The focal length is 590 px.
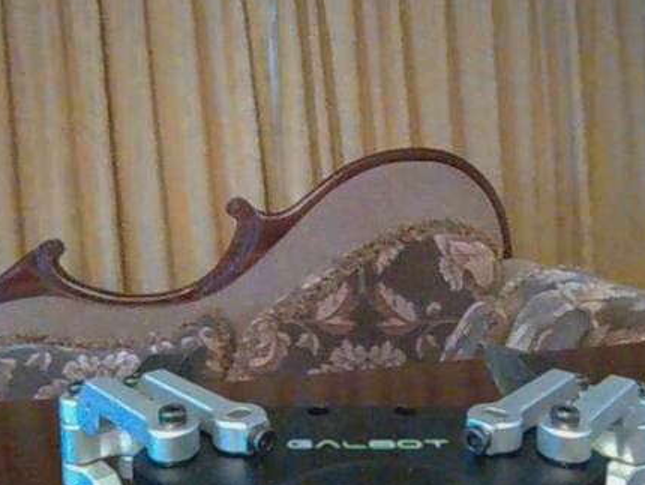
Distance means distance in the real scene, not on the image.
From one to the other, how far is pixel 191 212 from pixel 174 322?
685mm

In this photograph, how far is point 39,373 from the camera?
57.23 inches

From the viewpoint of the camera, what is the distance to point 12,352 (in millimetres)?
1470

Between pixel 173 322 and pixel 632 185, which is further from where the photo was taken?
pixel 632 185

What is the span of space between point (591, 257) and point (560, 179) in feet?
1.11

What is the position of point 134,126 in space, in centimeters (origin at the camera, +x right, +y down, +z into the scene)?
(-71.3, -43.9, 220.4)

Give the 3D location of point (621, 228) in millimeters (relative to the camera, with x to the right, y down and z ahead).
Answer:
(1218, -56, 2386)

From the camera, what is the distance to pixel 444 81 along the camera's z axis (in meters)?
2.31

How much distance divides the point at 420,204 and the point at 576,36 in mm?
1179

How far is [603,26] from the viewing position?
233.2 centimetres

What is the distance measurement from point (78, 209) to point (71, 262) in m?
0.20

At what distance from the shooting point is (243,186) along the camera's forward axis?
7.320ft

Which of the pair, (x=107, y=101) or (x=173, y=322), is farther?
(x=107, y=101)

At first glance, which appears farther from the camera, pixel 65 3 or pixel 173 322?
pixel 65 3

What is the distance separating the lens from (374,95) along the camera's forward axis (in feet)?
7.53

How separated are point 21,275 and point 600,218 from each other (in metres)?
2.12

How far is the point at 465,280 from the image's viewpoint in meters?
1.49

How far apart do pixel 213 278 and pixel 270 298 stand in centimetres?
19.5

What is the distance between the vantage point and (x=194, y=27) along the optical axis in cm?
218.8

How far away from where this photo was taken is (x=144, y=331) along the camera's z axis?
1.65 meters

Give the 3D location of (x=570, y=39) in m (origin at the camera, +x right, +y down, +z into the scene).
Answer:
(0.992, -0.811, 2.311)
